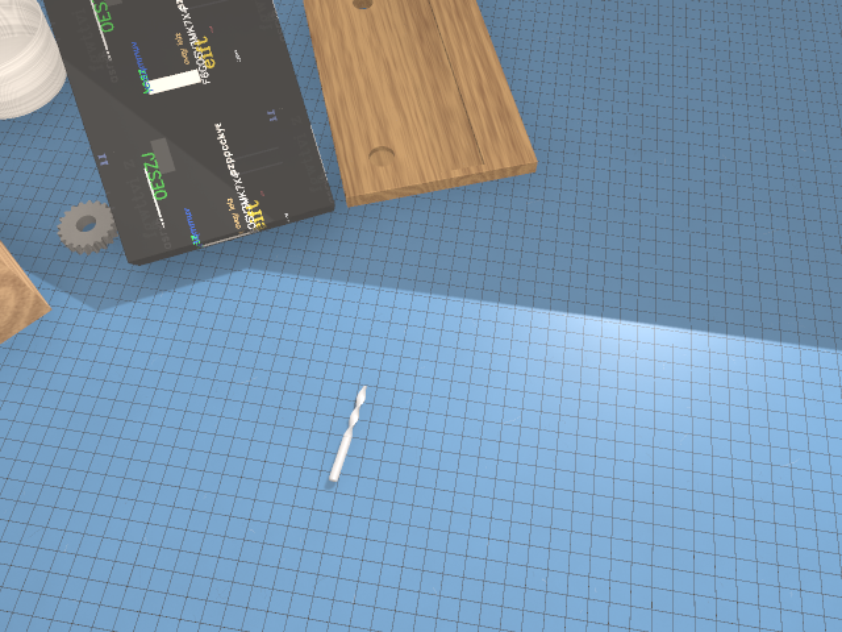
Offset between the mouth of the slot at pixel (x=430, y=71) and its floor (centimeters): 0.4 cm
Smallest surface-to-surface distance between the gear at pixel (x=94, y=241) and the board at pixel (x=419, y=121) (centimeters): 14.7 cm
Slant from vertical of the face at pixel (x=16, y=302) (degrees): 0°
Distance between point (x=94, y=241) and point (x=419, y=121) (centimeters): 22.6 cm
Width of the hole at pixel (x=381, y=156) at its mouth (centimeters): 1.7 cm
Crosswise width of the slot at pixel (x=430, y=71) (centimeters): 3.2 cm
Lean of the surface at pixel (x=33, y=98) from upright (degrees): 6°
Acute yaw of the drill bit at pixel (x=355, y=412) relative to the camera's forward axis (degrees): 17°
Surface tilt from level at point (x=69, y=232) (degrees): 0°
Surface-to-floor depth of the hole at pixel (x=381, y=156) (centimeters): 0.4 cm
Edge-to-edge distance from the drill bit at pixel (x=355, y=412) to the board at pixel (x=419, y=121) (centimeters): 12.8 cm
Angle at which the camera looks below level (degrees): 63°
